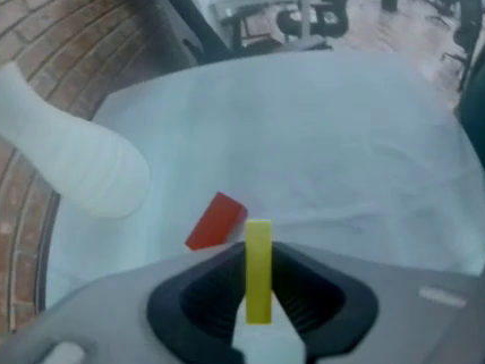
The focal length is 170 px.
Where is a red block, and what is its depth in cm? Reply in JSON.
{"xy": [217, 220], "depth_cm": 15.5}
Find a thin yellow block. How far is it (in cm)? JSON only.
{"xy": [260, 272], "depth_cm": 9.6}
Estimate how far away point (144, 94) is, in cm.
33.5
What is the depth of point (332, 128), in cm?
21.6
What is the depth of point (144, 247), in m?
0.178
